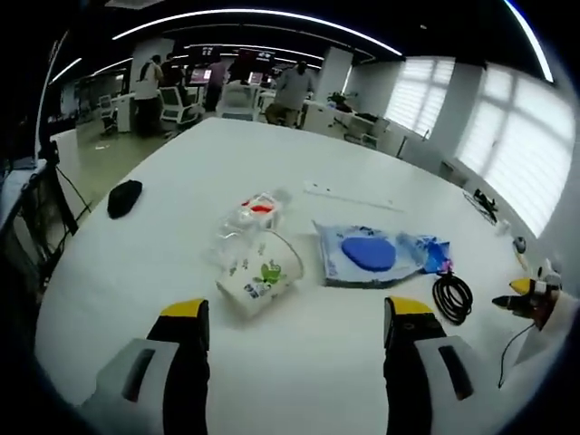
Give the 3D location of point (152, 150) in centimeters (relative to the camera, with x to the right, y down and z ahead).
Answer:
(-197.6, -89.5, 197.0)

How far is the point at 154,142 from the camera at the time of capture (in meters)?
2.181

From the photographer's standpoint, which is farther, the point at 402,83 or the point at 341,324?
the point at 402,83

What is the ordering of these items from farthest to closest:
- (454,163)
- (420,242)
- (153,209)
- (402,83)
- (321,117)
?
(402,83)
(321,117)
(454,163)
(420,242)
(153,209)

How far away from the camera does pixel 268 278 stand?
0.183m

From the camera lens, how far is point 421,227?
440mm

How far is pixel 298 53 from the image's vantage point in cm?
430.8

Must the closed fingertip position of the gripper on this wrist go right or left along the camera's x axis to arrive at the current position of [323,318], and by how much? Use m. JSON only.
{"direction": "right", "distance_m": 0.035}

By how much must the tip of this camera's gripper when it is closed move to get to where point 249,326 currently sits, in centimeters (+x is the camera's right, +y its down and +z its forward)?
(-5.0, 7.4, 6.1)

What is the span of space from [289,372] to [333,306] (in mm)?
106

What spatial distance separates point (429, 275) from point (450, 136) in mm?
3026

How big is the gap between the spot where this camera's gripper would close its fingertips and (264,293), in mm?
66

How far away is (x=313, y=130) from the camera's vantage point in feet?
9.699

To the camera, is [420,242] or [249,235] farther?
[420,242]

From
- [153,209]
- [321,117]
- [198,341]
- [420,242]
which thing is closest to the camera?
[198,341]

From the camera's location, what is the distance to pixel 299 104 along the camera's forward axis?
97.13 inches

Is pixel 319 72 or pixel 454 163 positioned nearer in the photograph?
pixel 454 163

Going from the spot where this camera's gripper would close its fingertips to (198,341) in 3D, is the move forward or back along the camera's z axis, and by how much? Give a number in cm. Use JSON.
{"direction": "back", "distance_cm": 6.0}

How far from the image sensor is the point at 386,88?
3728 mm

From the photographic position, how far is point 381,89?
3.908m

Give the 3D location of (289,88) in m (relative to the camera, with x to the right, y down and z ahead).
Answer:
(-0.098, -1.767, 2.229)

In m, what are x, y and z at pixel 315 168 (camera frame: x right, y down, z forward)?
(0.057, -0.143, 0.557)

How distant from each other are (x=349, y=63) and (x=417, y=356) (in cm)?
656.4

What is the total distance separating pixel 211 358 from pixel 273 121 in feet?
9.732

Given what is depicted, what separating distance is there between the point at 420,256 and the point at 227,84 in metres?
2.417

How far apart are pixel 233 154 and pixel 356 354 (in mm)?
543

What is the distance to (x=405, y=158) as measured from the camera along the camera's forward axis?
4.817ft
